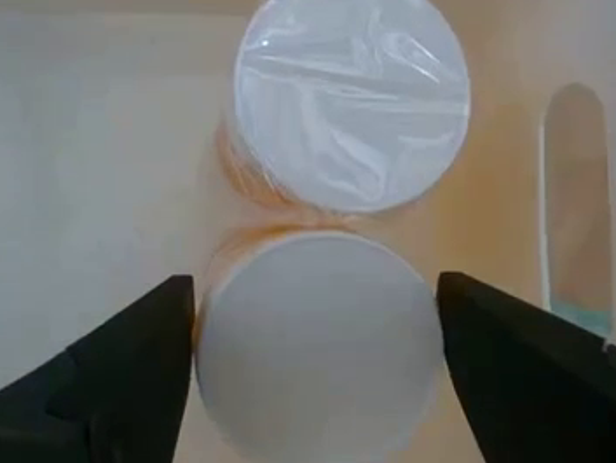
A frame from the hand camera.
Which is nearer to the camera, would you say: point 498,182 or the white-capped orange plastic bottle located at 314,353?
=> The closer one is the white-capped orange plastic bottle located at 314,353.
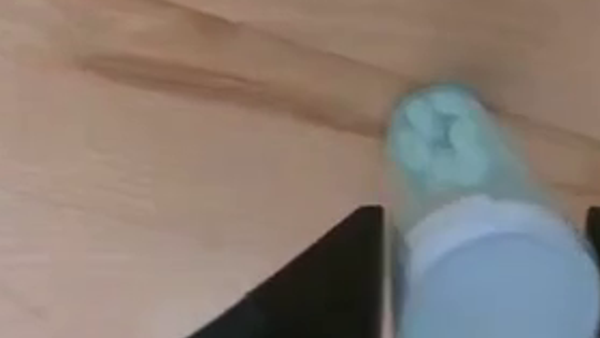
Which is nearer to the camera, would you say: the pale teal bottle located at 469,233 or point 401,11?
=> The closer one is the pale teal bottle located at 469,233.
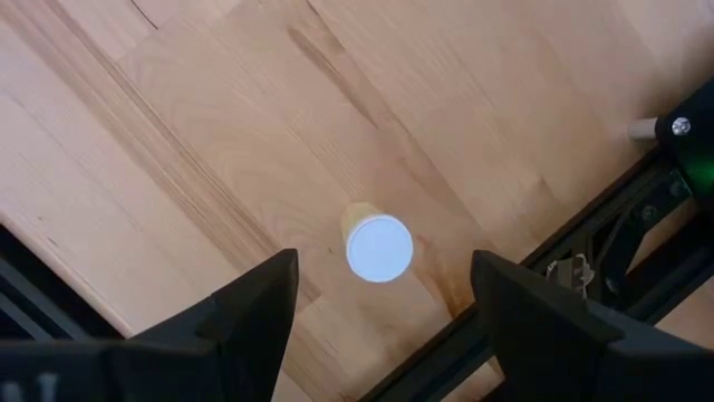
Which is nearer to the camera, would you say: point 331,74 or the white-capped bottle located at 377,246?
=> The closer one is the white-capped bottle located at 377,246.
